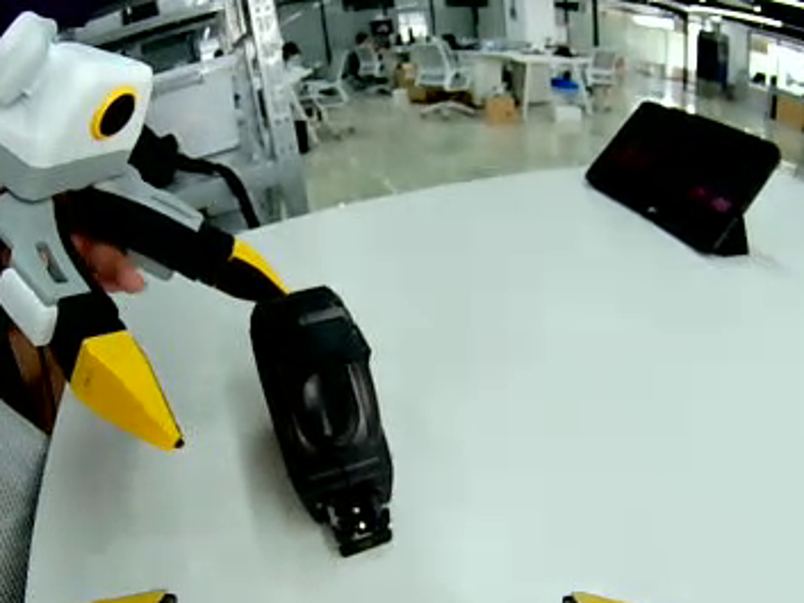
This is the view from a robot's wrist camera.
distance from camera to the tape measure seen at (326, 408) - 195 mm.
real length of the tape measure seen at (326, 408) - 121 mm.
